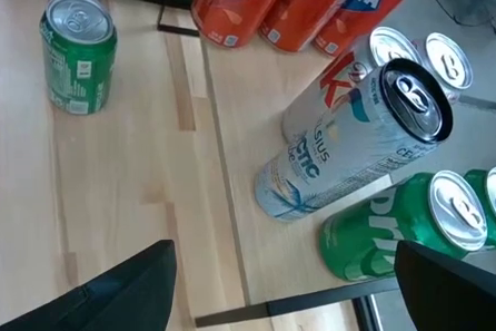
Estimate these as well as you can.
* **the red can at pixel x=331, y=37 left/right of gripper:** right
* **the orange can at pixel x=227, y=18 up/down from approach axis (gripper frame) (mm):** 90 up
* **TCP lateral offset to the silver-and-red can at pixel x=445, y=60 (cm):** 14.0 to the right
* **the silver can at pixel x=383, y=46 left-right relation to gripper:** right
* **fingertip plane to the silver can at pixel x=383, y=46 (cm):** 18.9
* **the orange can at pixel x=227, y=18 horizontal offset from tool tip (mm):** 41 to the left
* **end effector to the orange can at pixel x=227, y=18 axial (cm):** 25.4
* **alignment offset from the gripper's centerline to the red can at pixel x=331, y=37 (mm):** 64 to the right, then 79 up
